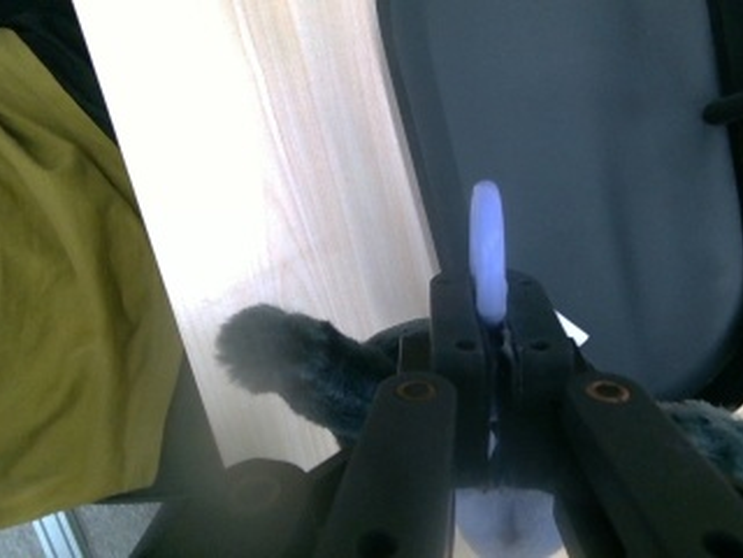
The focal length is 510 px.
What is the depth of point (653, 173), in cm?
24.4
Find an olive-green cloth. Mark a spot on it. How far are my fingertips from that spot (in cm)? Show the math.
Where the fingertips would meet: pixel (475, 308), depth ≈ 11.2 cm
Olive-green cloth: pixel (66, 352), depth ≈ 32.9 cm
Forward = object depth − fingertip depth = 32.9 − 11.2 = 21.7 cm
Right of the fingertips ≈ -25.2 cm
Down from the fingertips ≈ 4.2 cm
Straight-line distance = √(forward² + right² + down²) = √(21.7² + (-25.2)² + 4.2²) = 33.5 cm
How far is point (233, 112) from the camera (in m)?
0.257
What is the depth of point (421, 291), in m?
0.268
